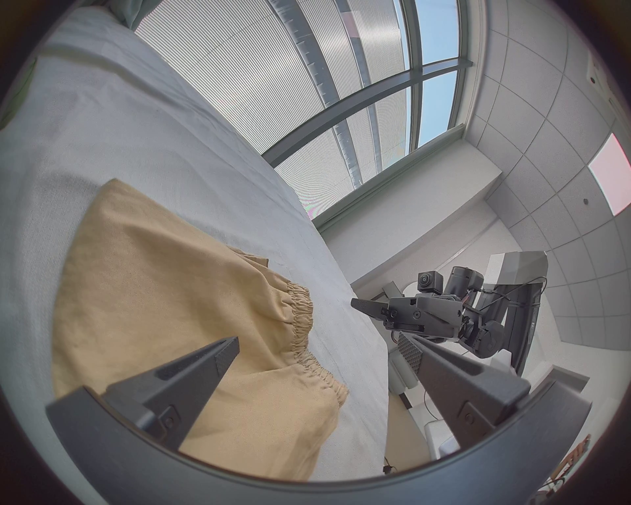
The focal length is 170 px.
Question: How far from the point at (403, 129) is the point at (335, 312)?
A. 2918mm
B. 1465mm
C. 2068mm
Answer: C.

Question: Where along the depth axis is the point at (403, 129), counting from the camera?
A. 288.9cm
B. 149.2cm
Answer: B.

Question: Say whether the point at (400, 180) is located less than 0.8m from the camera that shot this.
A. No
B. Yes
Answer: A.

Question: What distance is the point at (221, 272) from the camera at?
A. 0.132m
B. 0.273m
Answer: A.

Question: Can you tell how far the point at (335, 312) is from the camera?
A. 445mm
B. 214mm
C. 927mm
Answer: A.

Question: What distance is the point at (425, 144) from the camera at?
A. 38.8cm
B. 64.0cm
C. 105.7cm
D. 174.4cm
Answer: D.

